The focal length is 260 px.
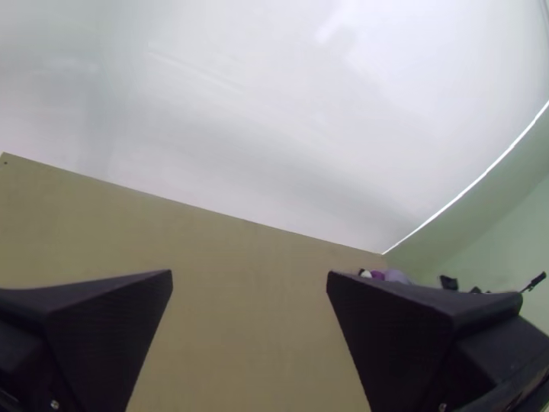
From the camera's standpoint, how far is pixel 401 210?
38.82 inches

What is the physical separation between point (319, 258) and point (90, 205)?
22.84 inches

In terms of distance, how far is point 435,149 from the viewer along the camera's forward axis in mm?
754

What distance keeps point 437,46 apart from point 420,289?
69.0cm

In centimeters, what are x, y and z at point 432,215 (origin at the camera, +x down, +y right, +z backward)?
(4.1, 75.3, -108.4)

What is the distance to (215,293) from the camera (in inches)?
17.81

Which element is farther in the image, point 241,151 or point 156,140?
point 241,151

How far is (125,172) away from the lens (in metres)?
0.572

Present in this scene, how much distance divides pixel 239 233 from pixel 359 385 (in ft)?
1.572

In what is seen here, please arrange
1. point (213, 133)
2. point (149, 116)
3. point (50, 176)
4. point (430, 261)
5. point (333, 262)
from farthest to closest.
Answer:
point (430, 261)
point (333, 262)
point (213, 133)
point (149, 116)
point (50, 176)

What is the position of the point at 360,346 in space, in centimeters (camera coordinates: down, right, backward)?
(5.0, 3.2, -8.2)

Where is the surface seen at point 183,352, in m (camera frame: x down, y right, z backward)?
(0.228, -0.137, -0.346)

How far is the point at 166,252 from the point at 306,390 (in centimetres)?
38.7

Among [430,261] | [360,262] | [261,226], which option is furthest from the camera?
[430,261]

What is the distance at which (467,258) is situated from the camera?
65.01 inches

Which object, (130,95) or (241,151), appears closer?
(130,95)

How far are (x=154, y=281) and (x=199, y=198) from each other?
2.093 feet

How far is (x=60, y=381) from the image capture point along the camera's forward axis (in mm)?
33

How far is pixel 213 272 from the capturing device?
1.570 ft

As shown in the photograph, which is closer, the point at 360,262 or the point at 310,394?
the point at 310,394

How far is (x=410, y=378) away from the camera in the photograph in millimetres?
53

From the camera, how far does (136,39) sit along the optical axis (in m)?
0.355

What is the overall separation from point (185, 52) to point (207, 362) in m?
0.541
